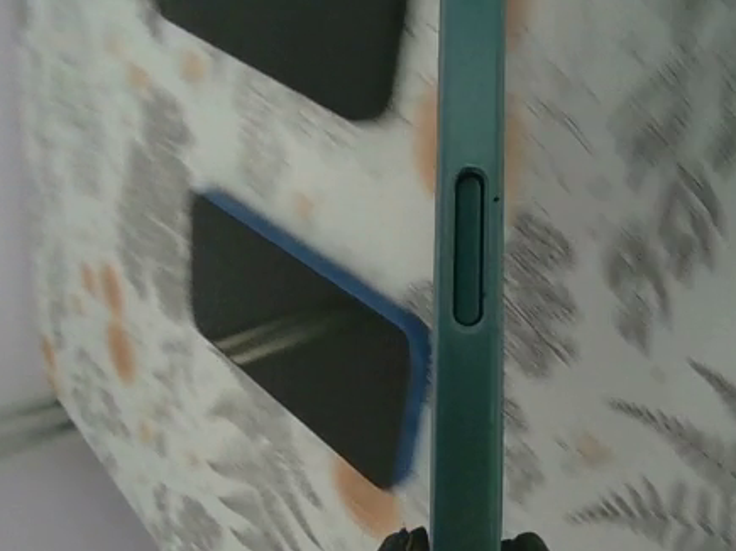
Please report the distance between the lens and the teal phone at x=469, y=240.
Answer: From where the picture was taken, the teal phone at x=469, y=240 is about 8.2 cm away.
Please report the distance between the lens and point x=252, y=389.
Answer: From where the picture was taken, point x=252, y=389 is about 34.3 cm away.
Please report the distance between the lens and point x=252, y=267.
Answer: From where the picture was taken, point x=252, y=267 is about 30.3 cm away.
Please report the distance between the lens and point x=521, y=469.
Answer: From where the picture was taken, point x=521, y=469 is about 21.8 cm away.
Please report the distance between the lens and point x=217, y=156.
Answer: From where the picture was taken, point x=217, y=156 is about 32.5 cm away.
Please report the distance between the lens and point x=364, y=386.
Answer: From where the picture was taken, point x=364, y=386 is about 26.0 cm away.
